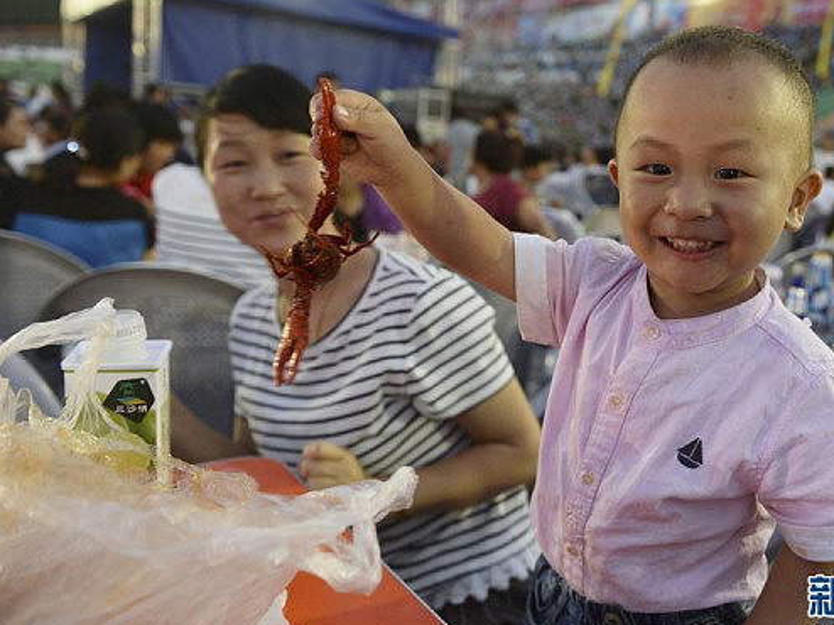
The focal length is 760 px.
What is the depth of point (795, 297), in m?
2.430
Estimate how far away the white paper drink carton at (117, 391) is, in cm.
92.3
